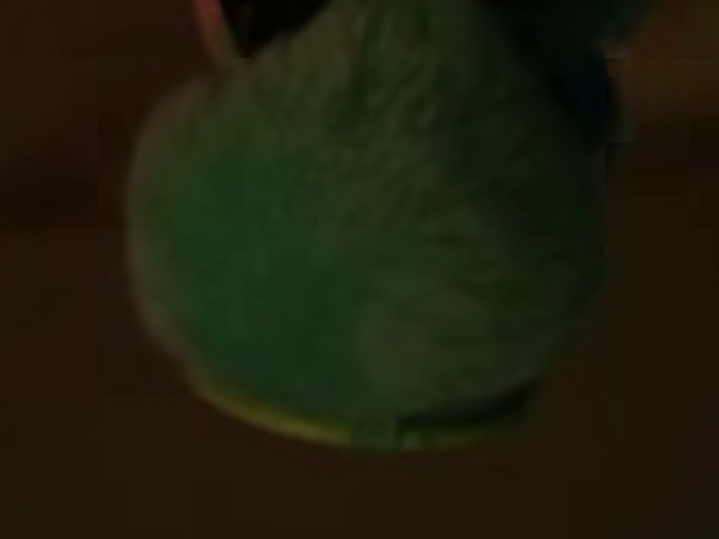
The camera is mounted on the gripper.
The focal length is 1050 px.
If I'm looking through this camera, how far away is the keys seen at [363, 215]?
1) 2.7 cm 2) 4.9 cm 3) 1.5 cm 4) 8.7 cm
4
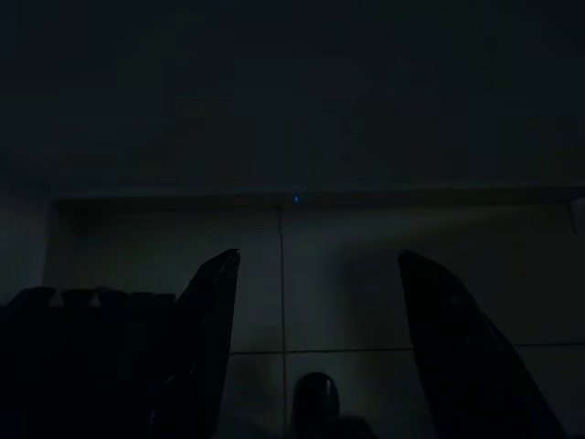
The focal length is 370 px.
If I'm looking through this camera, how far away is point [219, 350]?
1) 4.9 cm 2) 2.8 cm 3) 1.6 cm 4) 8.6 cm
4
